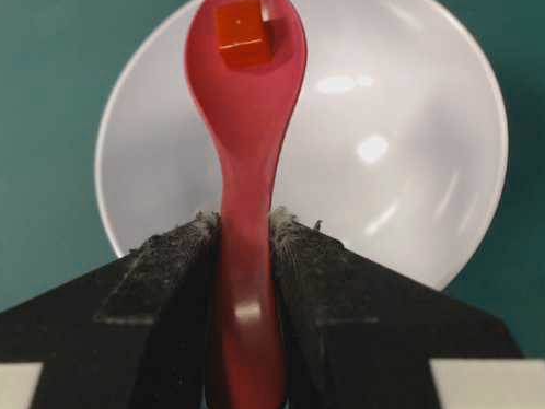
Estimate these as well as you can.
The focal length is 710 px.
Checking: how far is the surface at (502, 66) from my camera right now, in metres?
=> 0.328 m
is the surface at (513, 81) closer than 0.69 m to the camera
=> Yep
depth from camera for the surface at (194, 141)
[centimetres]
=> 31.4 cm
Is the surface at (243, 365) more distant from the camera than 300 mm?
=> Nope
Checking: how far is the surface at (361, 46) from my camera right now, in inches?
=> 12.1 in
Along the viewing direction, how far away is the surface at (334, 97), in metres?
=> 0.324 m
